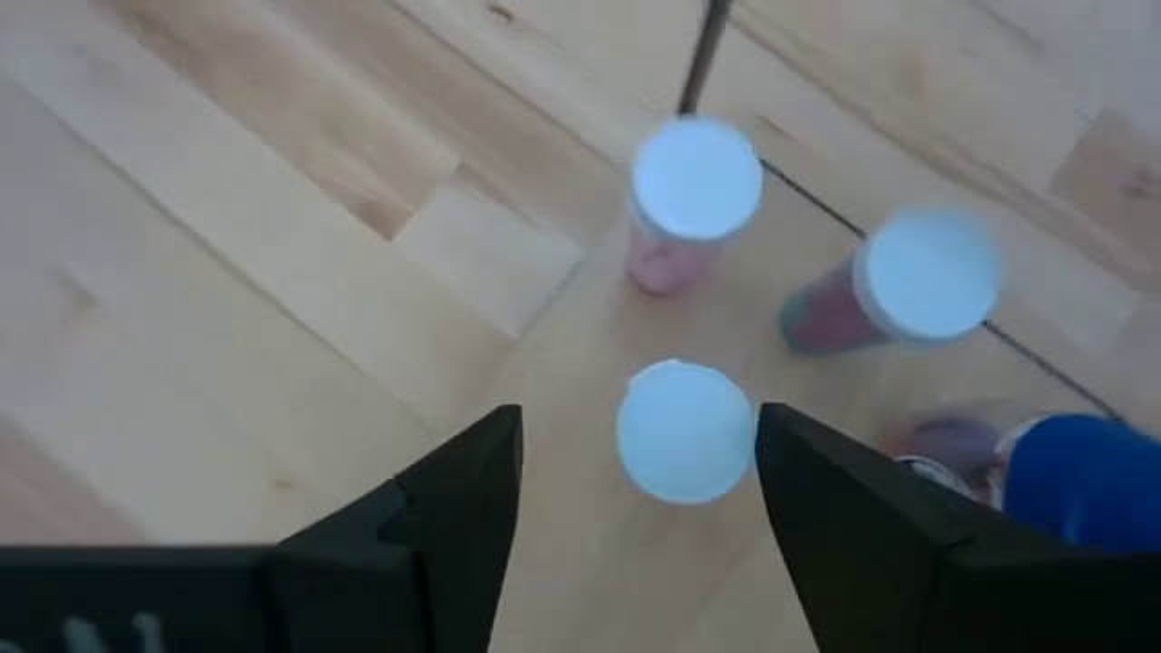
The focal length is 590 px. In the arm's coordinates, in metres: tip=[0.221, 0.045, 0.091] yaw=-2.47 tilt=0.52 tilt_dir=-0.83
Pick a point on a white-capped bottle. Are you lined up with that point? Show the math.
White-capped bottle: pixel (684, 432)
Spot straight below the gripper: (647, 429)
Offset right in the image ≈ 0.007 m
Offset up in the image ≈ -0.001 m
Image right, in the arm's axes = (cos(yaw), sin(yaw)) = (cos(-2.47), sin(-2.47)) = (-0.783, -0.622)
Image up, in the arm's axes = (-sin(yaw), cos(yaw)) = (0.622, -0.783)
Move = offset right * image right + offset up * image up = 0.007 * (-0.783, -0.622) + (-0.001) * (0.622, -0.783) = (-0.006, -0.004) m
Goal = tip + move = (0.221, 0.045) + (-0.006, -0.004) = (0.215, 0.041) m
Distance to move = sqrt((-0.006)^2 + (-0.004)^2) = 0.007 m
Lined up (within 0.02 m)? 0.007 < 0.02, so yes
